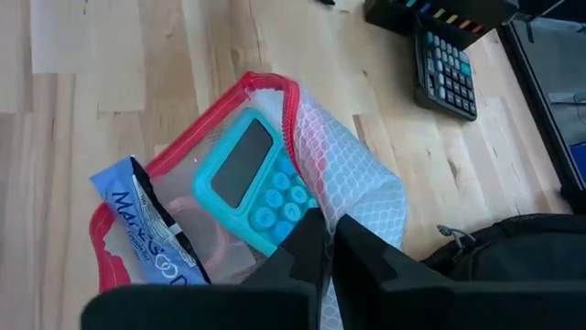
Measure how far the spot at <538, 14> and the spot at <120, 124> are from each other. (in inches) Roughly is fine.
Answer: Just about 133 inches.
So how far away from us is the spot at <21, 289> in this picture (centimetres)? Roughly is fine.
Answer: 21 centimetres.
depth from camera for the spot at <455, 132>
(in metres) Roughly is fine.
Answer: About 0.42 metres from the camera.
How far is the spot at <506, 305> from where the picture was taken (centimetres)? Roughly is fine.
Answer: It's roughly 4 centimetres from the lens.
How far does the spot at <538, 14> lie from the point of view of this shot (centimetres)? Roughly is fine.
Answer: The camera is 247 centimetres from the spot at <538, 14>.
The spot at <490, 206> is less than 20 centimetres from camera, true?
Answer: no
